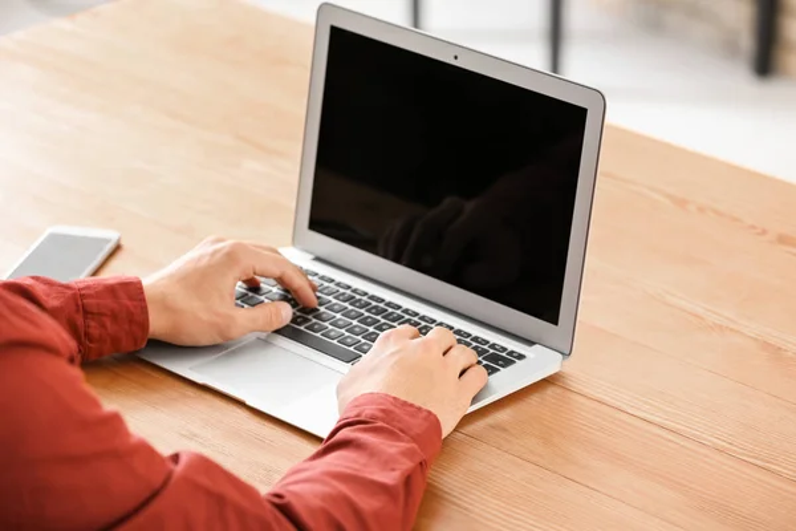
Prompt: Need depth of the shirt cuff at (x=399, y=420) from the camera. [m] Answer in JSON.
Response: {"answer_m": 1.43}

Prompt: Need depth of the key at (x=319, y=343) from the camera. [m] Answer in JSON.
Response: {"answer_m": 1.58}

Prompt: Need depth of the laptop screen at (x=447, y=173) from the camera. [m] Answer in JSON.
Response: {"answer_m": 1.60}

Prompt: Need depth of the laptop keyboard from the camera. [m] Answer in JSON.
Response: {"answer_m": 1.61}

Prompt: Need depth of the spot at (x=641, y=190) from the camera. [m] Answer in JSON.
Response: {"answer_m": 1.82}

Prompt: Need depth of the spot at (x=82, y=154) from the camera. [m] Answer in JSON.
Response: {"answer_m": 1.86}

